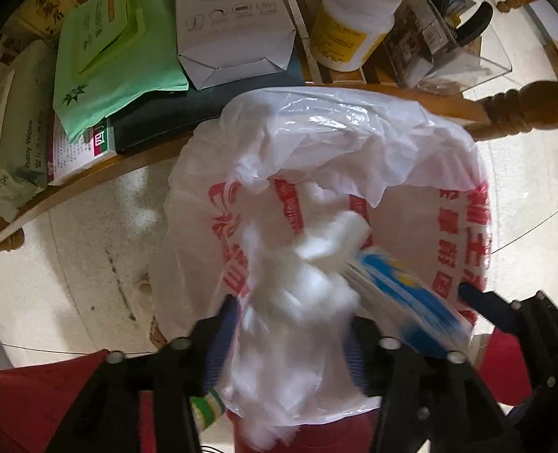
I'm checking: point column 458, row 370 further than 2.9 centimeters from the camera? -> yes
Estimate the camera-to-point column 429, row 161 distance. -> 16.0 centimeters
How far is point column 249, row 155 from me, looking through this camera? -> 13.2 centimeters
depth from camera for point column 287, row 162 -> 17.5 centimeters
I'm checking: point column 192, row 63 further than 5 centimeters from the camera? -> yes
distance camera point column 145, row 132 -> 14.1 centimeters
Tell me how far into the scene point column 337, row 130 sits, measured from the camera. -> 12.1 centimeters
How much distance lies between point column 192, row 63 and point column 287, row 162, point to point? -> 10.1 centimeters
